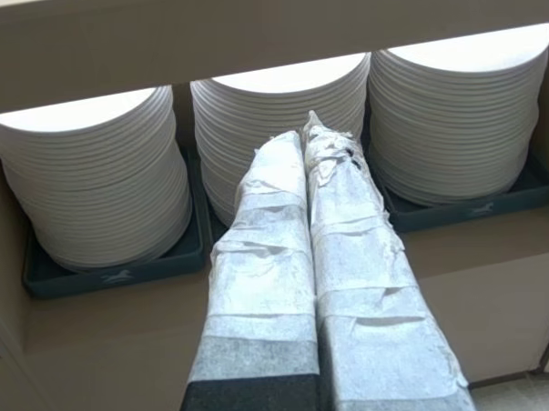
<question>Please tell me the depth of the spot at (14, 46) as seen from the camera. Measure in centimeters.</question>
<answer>47.3 cm</answer>
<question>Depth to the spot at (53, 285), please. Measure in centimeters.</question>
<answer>82.6 cm</answer>
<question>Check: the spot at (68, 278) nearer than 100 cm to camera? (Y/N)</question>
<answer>Y</answer>
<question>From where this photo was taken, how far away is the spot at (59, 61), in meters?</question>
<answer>0.493 m</answer>
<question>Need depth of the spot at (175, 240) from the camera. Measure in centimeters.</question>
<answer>87.7 cm</answer>
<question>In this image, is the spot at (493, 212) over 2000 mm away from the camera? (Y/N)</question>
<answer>N</answer>
